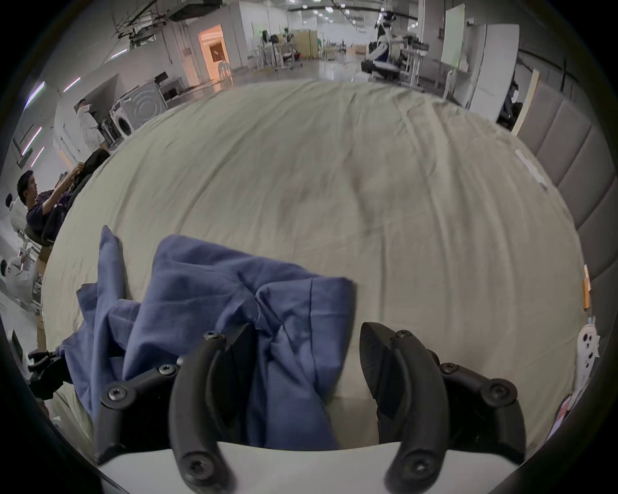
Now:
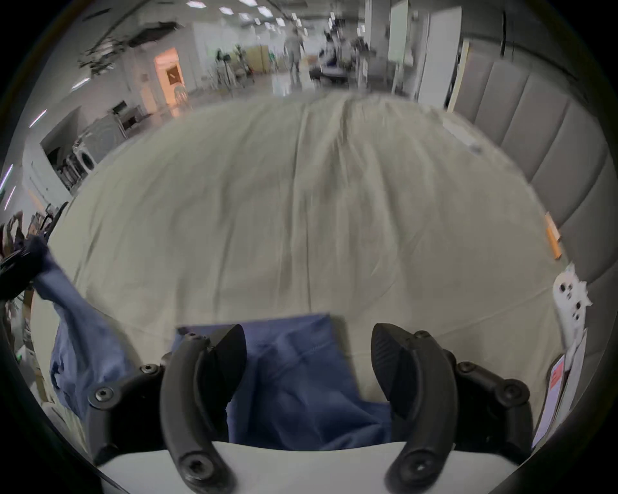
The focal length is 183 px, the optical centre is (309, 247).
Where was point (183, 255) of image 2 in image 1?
[323, 269]
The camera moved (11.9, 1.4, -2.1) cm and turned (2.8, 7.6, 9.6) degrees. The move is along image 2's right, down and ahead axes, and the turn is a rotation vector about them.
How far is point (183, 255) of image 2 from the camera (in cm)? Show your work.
Same point in image 1: (323, 269)
Lens distortion: too large to triangulate
Depth ≈ 15.1 cm
